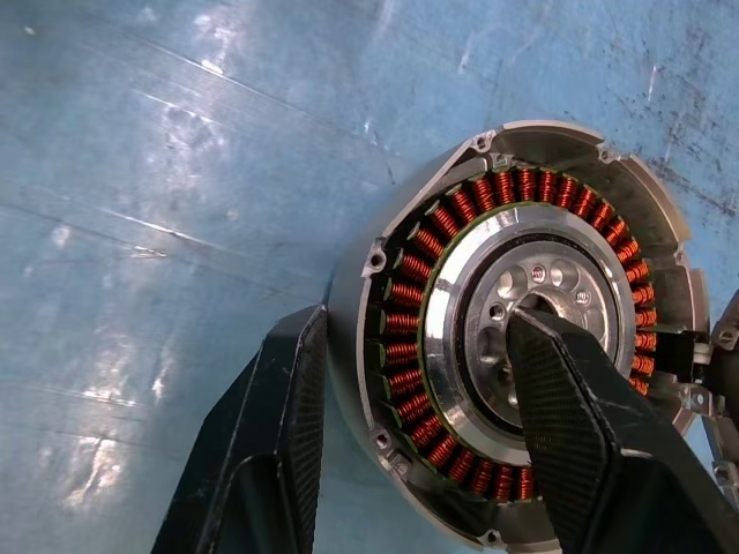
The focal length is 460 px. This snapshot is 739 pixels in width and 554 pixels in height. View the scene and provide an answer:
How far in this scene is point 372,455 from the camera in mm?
95

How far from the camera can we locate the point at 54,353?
0.307 ft

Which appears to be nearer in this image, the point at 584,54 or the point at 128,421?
the point at 128,421

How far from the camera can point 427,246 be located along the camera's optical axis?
99 millimetres

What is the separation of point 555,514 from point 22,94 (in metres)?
0.13

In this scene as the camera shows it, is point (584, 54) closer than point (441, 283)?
No

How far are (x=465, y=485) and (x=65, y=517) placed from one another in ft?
0.27

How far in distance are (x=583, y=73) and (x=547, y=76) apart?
17 millimetres

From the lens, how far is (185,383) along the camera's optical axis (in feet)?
0.34

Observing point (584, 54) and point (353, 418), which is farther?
point (584, 54)

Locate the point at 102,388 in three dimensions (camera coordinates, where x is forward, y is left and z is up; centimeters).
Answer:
(9.7, 5.5, -2.3)

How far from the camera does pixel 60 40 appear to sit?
0.10m

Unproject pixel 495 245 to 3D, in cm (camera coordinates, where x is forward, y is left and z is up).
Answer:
(10.2, -2.9, 0.8)

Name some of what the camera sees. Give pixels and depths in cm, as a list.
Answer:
- copper-coloured windings [418,309]: 9.9 cm

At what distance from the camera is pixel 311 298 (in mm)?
114

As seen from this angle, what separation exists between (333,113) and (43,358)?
8.6 centimetres

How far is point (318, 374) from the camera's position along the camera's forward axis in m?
0.09

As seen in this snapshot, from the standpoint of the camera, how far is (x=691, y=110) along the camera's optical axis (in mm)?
180
